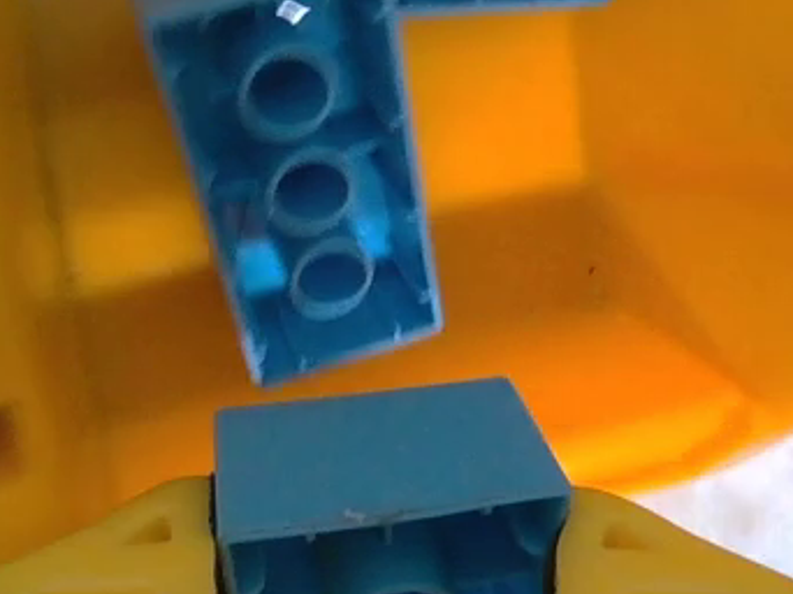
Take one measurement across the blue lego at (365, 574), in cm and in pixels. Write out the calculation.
Physical span ≈ 2.8 cm
Edge pixels: (225, 591), (548, 554)
Span in the image = √((548 - 225)² + (591 - 554)²) = 325 px
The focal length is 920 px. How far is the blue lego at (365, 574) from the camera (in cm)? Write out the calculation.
Depth = focal length · physical span / span in the image = 920 · 2.8 / 325 = 7.9 cm
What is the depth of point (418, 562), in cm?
8.2
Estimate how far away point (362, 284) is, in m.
0.133
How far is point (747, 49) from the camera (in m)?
0.135
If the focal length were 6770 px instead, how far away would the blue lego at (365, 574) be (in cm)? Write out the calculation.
Depth = focal length · physical span / span in the image = 6770 · 2.8 / 325 = 58.3 cm
